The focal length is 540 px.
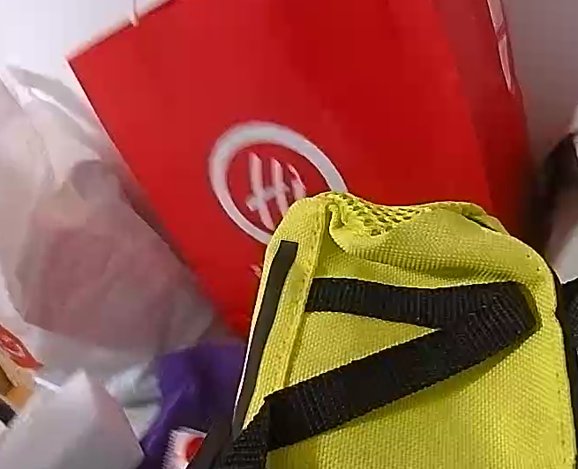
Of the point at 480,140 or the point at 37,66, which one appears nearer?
the point at 480,140

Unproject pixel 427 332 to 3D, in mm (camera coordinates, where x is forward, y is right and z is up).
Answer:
(103, 27, -19)

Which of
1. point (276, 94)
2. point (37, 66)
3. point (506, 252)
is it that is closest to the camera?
point (506, 252)

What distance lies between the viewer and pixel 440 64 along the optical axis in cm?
22.1

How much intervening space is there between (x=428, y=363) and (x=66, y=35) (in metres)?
0.48

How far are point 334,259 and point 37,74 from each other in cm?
50.3

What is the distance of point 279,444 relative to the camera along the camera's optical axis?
0.313ft

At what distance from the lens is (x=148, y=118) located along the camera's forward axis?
312mm

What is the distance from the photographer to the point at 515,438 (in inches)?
3.43

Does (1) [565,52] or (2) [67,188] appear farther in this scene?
(2) [67,188]

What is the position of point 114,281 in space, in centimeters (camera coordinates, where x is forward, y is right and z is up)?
(40.1, -13.5, -3.3)

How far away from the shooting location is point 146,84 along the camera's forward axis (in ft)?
0.97

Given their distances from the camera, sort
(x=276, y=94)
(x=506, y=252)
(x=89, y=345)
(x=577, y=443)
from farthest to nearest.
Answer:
1. (x=89, y=345)
2. (x=276, y=94)
3. (x=506, y=252)
4. (x=577, y=443)

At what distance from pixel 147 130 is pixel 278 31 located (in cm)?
11.3

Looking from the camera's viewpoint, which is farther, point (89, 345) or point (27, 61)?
point (27, 61)

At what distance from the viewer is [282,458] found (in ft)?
0.31

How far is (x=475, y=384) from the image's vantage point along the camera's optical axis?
0.316 feet

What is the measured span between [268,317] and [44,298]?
1.012ft

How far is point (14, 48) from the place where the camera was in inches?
19.52

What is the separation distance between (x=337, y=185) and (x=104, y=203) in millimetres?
229

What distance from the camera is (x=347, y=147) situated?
0.868 ft

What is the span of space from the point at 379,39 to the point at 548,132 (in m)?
0.17

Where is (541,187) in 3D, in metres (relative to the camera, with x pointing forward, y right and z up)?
(0.316, 0.157, 0.032)
